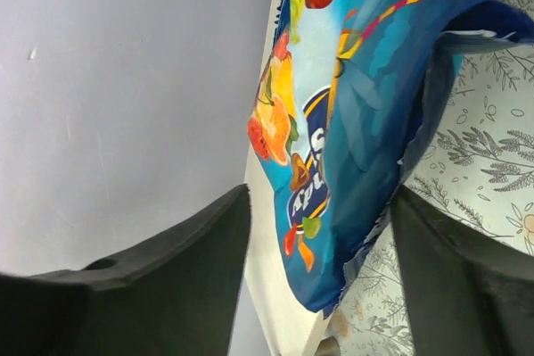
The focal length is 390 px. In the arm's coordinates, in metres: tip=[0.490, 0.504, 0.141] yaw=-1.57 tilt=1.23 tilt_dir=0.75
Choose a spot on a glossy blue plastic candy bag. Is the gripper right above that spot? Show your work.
Glossy blue plastic candy bag: pixel (390, 8)
Spot straight below the gripper: (531, 166)
Offset right in the picture: about 0.025 m (measured parallel to the ground, though from here the point appears left of the landing spot)
Offset up in the picture: about 0.066 m
Picture right, in the arm's axes = (cos(yaw), sin(yaw)) = (cos(-1.57), sin(-1.57)) = (0.001, -1.000)
Picture up, in the arm's axes = (-sin(yaw), cos(yaw)) = (1.000, 0.001)
Move = offset right * picture right + offset up * picture up = 0.025 * (0.001, -1.000) + 0.066 * (1.000, 0.001) = (0.066, -0.025) m
Target = tip + move = (0.490, 0.504) + (0.066, -0.025) = (0.556, 0.479) m
Length of the move = sqrt(0.066^2 + (-0.025)^2) = 0.071 m
Lined up (within 0.02 m)? 0.071 >= 0.02, so no
